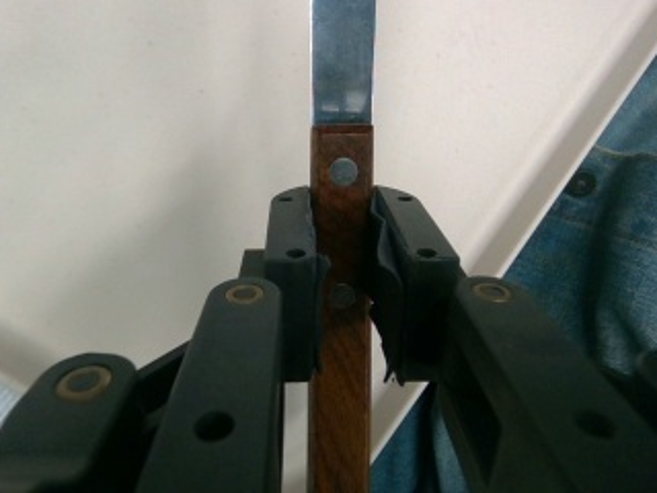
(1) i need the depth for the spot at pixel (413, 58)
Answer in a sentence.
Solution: That's 0.155 m.
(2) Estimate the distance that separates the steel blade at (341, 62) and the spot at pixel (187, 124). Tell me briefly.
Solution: ~0.055 m
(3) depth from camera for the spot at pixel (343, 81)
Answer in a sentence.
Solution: The depth is 0.099 m.
